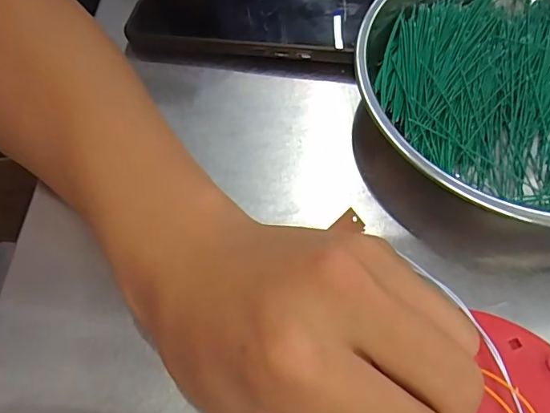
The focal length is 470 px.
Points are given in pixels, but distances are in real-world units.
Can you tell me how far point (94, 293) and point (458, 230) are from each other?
0.269m

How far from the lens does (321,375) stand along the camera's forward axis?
12.1cm

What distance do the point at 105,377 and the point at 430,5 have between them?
1.197ft

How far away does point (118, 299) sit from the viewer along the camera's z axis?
1.238 ft

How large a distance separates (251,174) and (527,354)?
15.5 cm

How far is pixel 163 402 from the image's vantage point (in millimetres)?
399

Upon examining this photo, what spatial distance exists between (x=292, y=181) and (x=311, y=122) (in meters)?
0.040

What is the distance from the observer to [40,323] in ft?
1.220

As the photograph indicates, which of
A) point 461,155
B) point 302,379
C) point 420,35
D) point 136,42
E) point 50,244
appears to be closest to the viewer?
point 302,379

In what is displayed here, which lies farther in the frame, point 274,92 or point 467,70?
point 274,92

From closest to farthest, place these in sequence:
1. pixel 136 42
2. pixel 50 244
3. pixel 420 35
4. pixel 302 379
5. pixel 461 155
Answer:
pixel 302 379 < pixel 461 155 < pixel 420 35 < pixel 136 42 < pixel 50 244

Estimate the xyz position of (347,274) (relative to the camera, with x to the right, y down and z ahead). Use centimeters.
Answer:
(2.1, 2.0, 13.6)

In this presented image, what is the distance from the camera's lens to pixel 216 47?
296 mm

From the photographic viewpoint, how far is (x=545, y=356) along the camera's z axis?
0.192m

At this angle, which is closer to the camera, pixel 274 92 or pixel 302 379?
pixel 302 379

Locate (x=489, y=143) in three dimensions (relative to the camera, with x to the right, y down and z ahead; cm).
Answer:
(11.5, -3.4, 24.6)

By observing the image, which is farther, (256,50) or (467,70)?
(256,50)

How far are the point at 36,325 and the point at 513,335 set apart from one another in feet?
1.091

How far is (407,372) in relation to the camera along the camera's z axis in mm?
134

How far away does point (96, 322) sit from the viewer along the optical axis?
0.380m

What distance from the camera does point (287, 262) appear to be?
0.481 ft

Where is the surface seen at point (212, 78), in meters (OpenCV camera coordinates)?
(-0.040, -0.084, 0.307)

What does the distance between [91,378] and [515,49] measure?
38.7 centimetres
